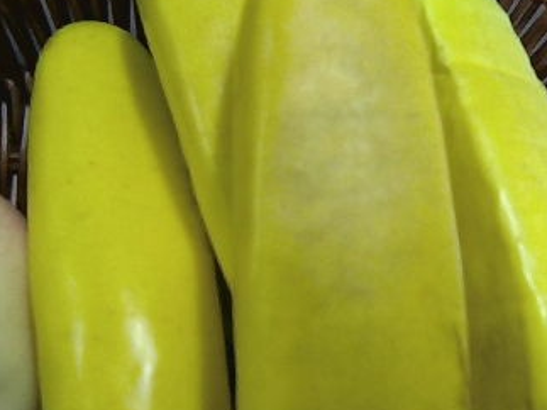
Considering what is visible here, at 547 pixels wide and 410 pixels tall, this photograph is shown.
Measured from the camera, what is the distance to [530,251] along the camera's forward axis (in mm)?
139

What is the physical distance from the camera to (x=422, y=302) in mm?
127

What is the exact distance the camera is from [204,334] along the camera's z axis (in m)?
0.160

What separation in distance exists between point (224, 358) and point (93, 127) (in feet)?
0.199

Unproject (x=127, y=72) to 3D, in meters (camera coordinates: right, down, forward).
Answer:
(-0.034, -0.031, 0.188)

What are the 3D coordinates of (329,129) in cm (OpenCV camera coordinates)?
(0.9, -1.3, 13.0)

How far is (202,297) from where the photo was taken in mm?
163

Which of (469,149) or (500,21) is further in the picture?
(500,21)

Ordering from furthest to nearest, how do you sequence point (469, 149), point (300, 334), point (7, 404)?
point (7, 404) → point (469, 149) → point (300, 334)

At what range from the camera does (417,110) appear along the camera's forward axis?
0.135 metres

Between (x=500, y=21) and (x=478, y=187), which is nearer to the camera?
(x=478, y=187)

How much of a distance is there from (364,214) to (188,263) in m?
0.051

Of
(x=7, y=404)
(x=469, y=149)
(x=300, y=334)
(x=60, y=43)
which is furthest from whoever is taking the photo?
(x=60, y=43)

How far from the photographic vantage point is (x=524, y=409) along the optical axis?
0.133 meters

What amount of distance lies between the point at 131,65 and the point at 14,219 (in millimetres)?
45

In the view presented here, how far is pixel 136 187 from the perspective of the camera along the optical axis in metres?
0.172

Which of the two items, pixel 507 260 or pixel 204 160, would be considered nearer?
pixel 507 260

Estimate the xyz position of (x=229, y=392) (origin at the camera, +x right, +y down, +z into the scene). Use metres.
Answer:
(-0.009, 0.038, 0.161)

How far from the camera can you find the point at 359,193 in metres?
0.127

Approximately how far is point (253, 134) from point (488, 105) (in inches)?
2.01

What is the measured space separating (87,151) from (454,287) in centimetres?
8.9

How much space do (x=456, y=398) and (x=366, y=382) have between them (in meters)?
0.017

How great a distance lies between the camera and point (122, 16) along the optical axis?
23.3 centimetres
